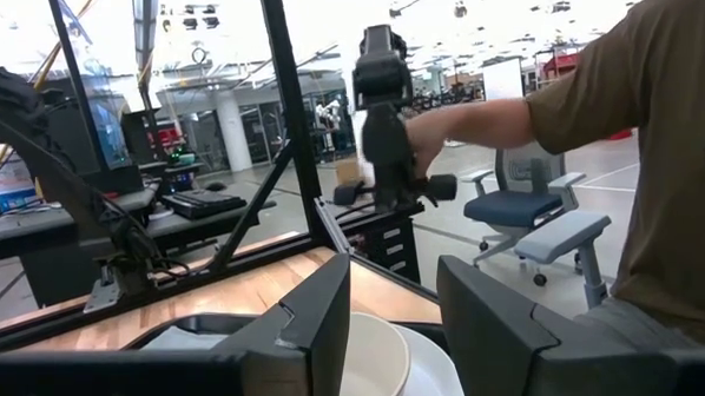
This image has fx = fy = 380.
farther object (the spot at pixel (362, 295) | the spot at pixel (454, 249)) ... the spot at pixel (454, 249)
direct distance the spot at pixel (659, 144)–the spot at pixel (597, 114) ... 82 millimeters
the spot at pixel (677, 218) depth ... 448 millimeters
the spot at pixel (454, 249) / the spot at pixel (362, 295) distance ... 2095 millimeters
camera depth of the spot at pixel (679, 121) ... 433 millimeters
distance the spot at pixel (367, 303) to the spot at pixel (677, 218) ... 399 millimeters
lens-to-spot at pixel (597, 114) distance ... 506 millimeters
